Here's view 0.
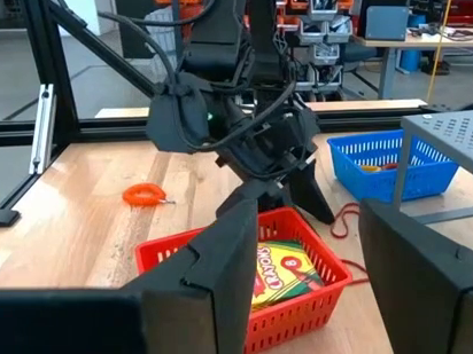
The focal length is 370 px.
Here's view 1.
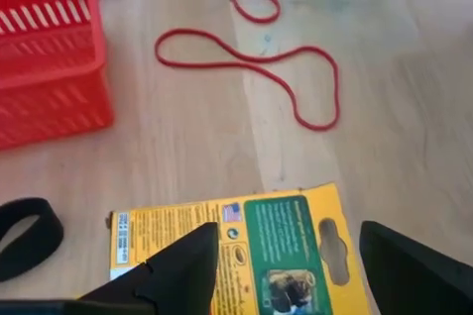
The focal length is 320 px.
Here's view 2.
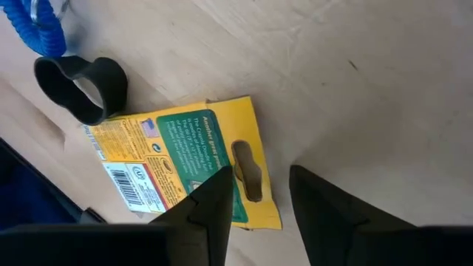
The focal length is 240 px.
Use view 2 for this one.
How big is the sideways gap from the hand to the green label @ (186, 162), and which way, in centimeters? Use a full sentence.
Laterally, the green label @ (186, 162) lies away from the gripper tips by 3.6 cm to the left.
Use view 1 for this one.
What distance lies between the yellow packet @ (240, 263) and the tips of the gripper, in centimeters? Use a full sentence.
The gap between the jaw tips and the yellow packet @ (240, 263) is about 5.5 cm.
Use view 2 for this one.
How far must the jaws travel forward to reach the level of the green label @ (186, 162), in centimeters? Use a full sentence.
The gripper's remaining advance to be level with the green label @ (186, 162) is 0.9 cm.
